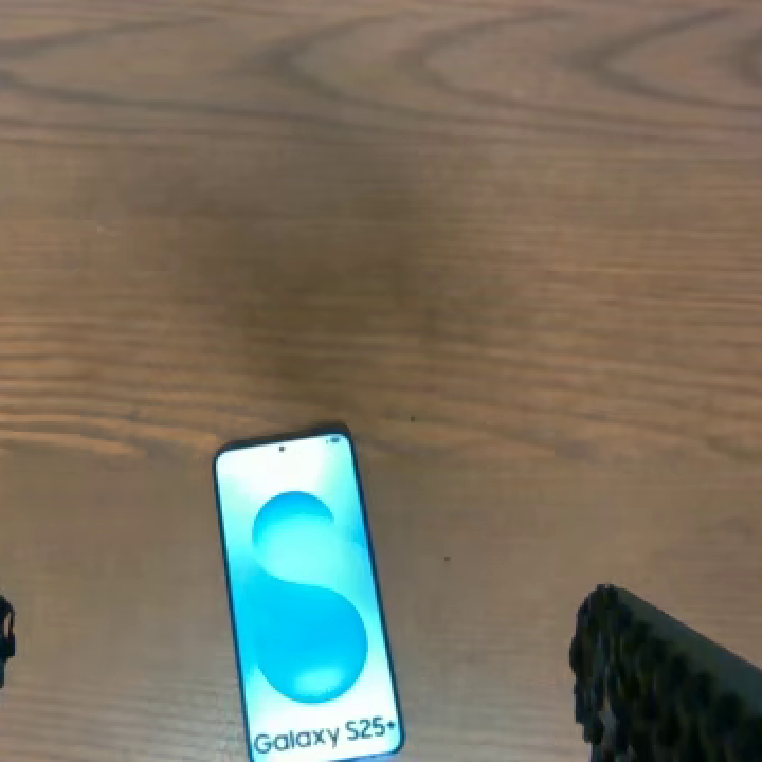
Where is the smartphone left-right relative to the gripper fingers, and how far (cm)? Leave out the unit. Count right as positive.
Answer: 1.1
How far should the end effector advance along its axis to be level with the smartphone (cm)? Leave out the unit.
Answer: 18.0
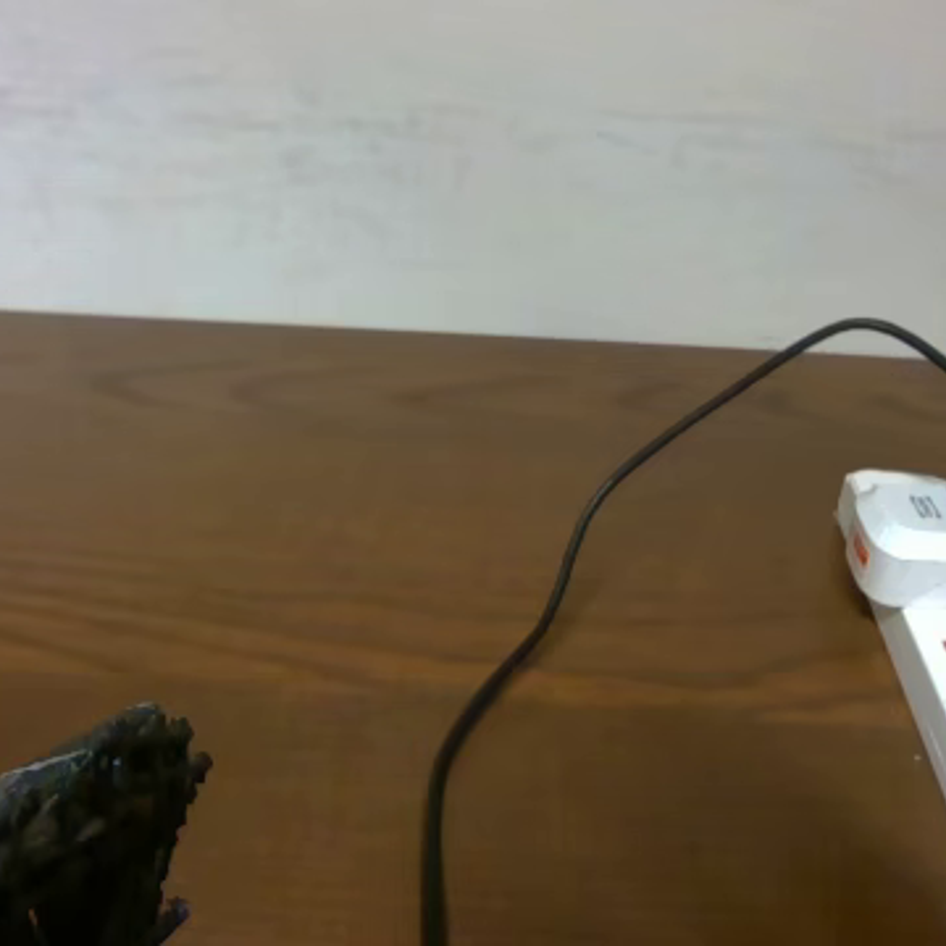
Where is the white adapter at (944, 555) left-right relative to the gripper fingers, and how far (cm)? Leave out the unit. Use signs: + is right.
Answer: 13.7
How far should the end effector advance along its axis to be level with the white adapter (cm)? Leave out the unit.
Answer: 21.7
